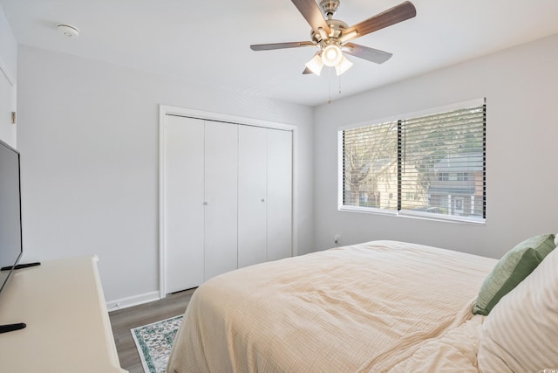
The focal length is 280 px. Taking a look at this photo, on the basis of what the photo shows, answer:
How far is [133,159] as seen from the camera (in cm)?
294

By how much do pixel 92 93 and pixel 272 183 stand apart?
91.5 inches

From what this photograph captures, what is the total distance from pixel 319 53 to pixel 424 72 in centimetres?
173

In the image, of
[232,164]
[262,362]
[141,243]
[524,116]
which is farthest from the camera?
[232,164]

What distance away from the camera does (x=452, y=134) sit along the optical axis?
2.95 metres

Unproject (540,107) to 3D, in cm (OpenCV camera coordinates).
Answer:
(217, -65, 235)

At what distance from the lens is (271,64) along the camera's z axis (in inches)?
111

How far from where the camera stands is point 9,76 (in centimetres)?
211

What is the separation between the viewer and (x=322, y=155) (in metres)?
4.34

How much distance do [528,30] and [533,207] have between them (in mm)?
1421

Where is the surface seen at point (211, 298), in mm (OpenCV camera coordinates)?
(-361, 597, 1511)

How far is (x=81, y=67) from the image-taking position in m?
2.67

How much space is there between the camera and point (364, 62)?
275cm

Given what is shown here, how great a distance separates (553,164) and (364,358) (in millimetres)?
2472

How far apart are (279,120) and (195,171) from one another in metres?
1.45

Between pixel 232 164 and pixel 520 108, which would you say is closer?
pixel 520 108

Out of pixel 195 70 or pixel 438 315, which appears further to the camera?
pixel 195 70

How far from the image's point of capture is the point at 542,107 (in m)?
2.34

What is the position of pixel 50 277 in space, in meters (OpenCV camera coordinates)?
(-1.17, 0.46, 1.44)

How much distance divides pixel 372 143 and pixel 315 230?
1607 millimetres

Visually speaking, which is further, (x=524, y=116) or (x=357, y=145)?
(x=357, y=145)

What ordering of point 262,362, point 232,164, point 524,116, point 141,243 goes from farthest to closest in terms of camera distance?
point 232,164, point 141,243, point 524,116, point 262,362

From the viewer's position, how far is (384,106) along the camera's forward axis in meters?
3.50
